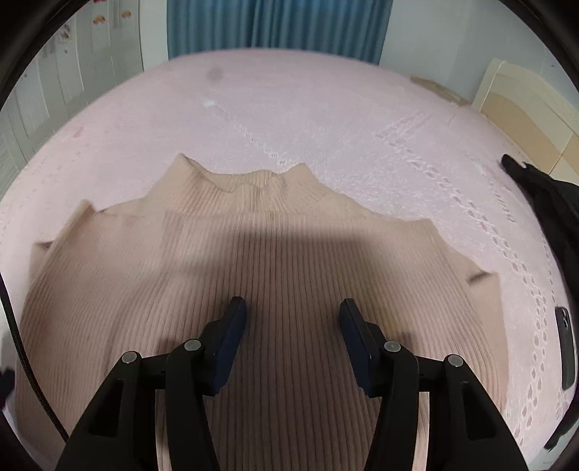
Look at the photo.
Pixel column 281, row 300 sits 12.5 centimetres from the camera.
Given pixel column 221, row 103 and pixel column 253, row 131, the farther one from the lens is pixel column 221, row 103.
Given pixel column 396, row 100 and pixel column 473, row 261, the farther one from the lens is pixel column 396, row 100.
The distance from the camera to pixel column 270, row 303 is 12.4 centimetres.
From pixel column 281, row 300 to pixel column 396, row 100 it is 64.0 centimetres.
